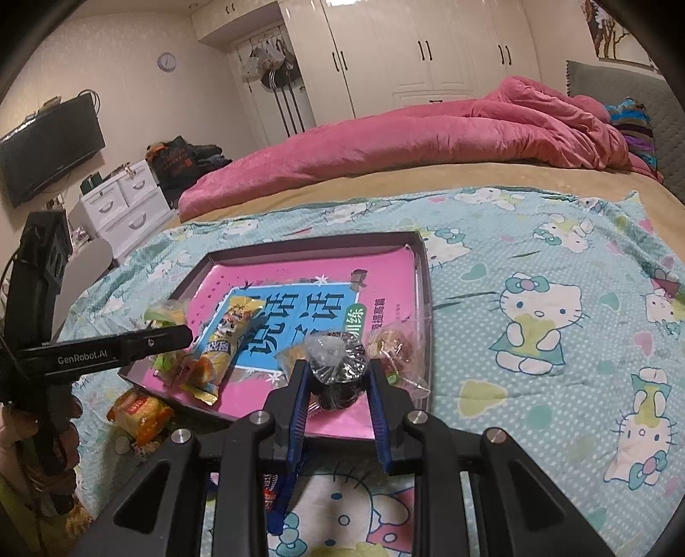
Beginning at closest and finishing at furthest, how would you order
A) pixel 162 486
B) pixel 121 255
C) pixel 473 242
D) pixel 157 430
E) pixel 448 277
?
pixel 162 486, pixel 157 430, pixel 448 277, pixel 473 242, pixel 121 255

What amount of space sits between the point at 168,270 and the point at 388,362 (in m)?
0.47

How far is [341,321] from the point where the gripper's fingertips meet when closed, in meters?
0.12

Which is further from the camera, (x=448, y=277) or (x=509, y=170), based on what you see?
(x=509, y=170)

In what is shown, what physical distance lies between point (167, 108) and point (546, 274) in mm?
2668

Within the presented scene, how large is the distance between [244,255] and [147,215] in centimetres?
141.9

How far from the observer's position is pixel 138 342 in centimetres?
13.3

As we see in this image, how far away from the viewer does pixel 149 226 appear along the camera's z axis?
1.24 m

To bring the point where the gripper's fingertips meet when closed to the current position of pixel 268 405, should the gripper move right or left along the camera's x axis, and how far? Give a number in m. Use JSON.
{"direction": "left", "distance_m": 0.026}

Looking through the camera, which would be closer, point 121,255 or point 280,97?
point 121,255

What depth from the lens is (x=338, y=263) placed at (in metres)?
0.31

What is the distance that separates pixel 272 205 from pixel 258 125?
3.16 metres

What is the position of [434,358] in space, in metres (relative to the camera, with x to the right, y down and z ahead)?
(0.075, 0.047, 0.195)

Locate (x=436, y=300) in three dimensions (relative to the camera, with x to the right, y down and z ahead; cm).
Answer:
(9.2, 0.1, 23.8)

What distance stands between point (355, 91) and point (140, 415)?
2728mm

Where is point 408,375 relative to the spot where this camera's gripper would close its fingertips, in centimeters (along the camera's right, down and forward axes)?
(4.1, 1.0, 2.2)

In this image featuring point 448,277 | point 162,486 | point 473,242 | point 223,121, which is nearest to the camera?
point 162,486

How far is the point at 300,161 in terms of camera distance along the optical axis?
57.6cm

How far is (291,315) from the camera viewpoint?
26.3 cm

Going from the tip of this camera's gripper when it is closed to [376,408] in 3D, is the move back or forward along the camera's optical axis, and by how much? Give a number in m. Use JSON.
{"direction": "back", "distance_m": 0.041}

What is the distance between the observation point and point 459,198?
372mm

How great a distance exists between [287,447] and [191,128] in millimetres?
2740

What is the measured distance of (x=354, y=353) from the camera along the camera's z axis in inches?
4.31

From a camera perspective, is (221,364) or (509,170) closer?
(221,364)

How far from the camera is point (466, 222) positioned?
31.6cm

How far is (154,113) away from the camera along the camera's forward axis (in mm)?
1334

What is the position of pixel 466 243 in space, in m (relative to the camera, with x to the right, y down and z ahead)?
(0.152, -0.068, 0.285)
